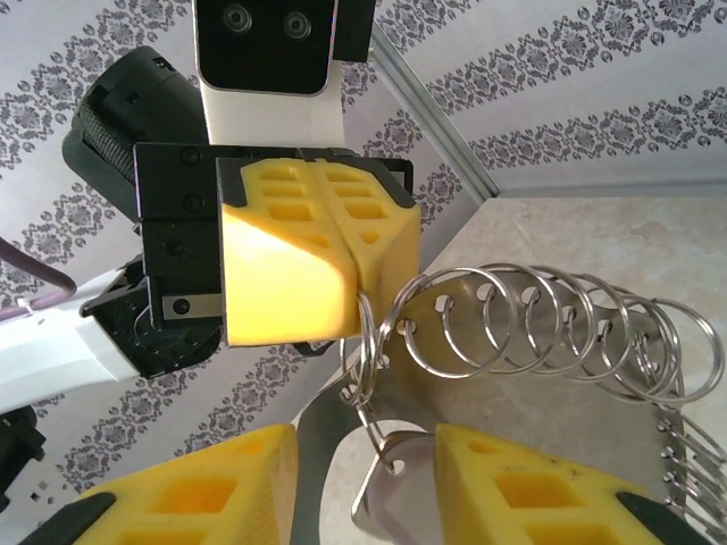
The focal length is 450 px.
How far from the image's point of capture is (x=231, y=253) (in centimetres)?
10.2

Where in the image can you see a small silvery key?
(400,502)

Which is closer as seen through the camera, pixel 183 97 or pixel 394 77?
pixel 183 97

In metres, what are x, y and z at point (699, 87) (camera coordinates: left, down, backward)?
(-0.348, -0.197, -0.459)

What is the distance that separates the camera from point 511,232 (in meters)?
0.727

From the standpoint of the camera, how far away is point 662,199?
1.779 feet

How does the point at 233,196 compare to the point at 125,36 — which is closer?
the point at 233,196

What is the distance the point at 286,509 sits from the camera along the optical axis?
8.4cm

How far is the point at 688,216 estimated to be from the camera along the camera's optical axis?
497 mm

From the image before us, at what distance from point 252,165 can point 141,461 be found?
792mm

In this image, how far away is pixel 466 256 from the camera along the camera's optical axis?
77.2 centimetres

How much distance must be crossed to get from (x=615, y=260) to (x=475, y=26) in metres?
0.366

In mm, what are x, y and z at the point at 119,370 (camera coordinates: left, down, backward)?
(146, 56, -265)

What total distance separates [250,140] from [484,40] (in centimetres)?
57.5

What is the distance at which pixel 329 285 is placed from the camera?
90 mm

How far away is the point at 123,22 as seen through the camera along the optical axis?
25.48 inches

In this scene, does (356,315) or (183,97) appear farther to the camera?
(183,97)

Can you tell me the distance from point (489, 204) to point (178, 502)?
0.836 m
